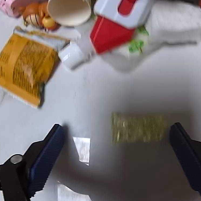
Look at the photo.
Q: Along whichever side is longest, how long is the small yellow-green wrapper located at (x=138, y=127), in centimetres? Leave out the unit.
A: 4.1
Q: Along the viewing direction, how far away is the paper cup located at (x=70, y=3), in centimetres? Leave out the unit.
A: 12.4
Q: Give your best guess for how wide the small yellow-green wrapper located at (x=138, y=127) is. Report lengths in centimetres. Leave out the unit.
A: 2.0
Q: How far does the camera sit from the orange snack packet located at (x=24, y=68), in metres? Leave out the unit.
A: 0.118
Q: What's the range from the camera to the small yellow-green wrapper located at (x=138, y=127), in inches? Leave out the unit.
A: 4.7
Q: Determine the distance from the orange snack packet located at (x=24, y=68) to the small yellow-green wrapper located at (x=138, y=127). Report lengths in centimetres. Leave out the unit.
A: 10.1
